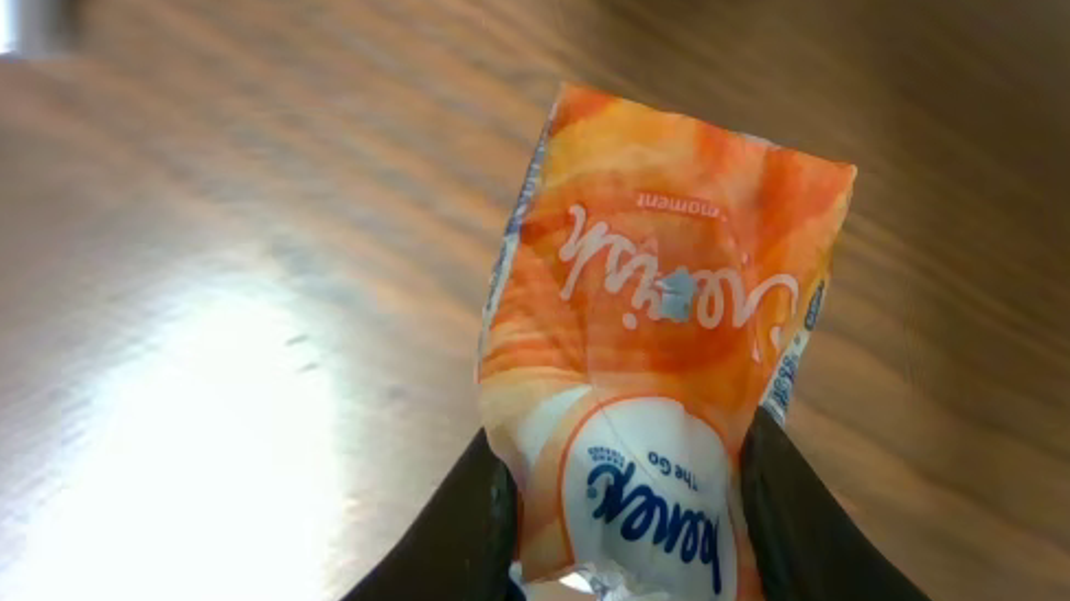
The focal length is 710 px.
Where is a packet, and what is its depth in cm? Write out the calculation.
Location: (658, 279)
Edges: (486, 325), (791, 390)
Size in the image = √((791 − 486)² + (390 − 325)²) = 312 px
Physical size ≈ 4.1 cm
Depth = focal length × physical size ÷ size in the image = 710 × 4.1 ÷ 312 = 9.3 cm
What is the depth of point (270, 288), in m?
0.186
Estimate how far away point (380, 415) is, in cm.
19.8
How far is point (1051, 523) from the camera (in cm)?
26.4
